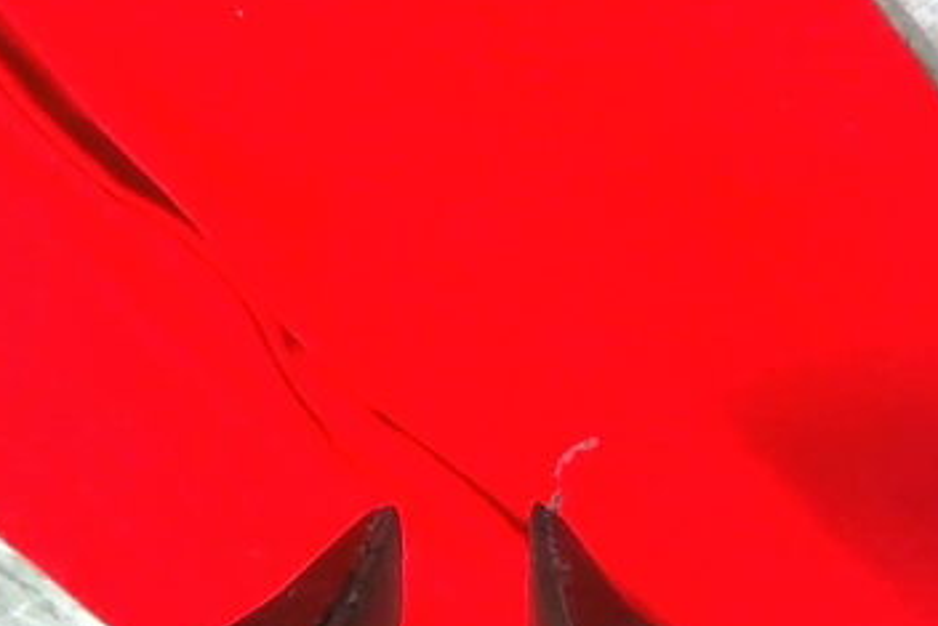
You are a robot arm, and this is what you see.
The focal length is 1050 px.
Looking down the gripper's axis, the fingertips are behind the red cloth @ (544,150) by 6.6 centimetres.
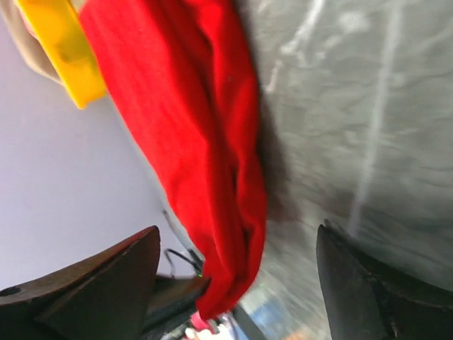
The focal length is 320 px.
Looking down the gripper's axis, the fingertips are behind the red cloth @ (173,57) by 4.4 centimetres.
